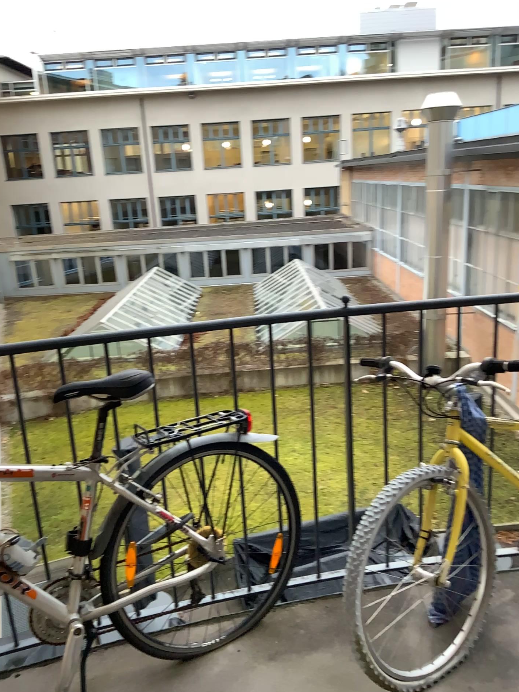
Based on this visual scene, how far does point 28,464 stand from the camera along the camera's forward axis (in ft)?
5.16

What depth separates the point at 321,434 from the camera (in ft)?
6.56

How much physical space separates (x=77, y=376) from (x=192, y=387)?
35cm

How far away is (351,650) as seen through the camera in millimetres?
1650

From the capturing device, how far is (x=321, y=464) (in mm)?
2016

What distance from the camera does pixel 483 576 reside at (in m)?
1.88

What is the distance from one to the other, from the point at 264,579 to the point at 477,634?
27.3 inches

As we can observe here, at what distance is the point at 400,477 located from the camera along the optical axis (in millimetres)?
1708

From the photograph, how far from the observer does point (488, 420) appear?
1.83 m

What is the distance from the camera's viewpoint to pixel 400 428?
205 centimetres

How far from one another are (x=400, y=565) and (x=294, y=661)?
0.48m

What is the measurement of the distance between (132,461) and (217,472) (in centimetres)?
35

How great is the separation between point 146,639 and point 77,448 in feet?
2.29

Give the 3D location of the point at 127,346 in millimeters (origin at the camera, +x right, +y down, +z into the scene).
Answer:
(-404, 2, 1774)

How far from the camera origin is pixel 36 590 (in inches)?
63.1

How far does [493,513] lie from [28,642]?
1.47m

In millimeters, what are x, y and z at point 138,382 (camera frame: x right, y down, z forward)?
(-336, 100, 1608)

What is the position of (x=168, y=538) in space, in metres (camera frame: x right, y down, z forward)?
(-0.28, 0.60, 1.82)
